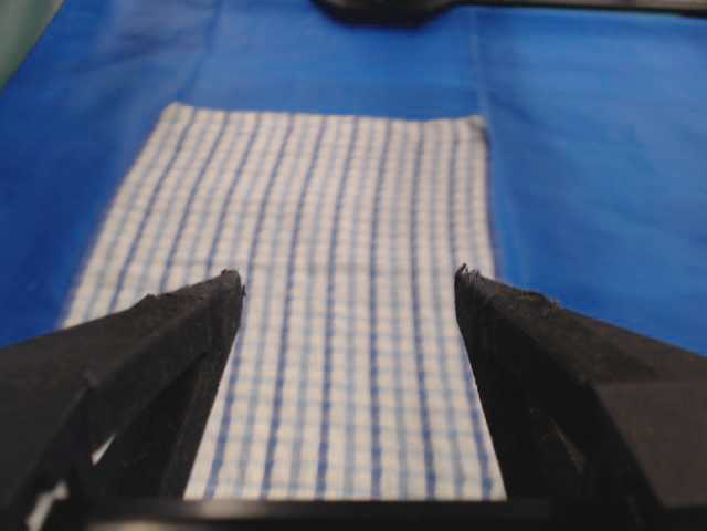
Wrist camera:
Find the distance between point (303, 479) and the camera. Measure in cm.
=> 35.1 centimeters
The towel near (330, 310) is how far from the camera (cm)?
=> 43.7 centimeters
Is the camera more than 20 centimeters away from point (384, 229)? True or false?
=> true
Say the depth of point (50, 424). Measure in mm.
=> 89 millimeters
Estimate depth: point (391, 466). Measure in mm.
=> 358 millimeters
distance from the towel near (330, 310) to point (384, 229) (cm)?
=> 8.6 centimeters
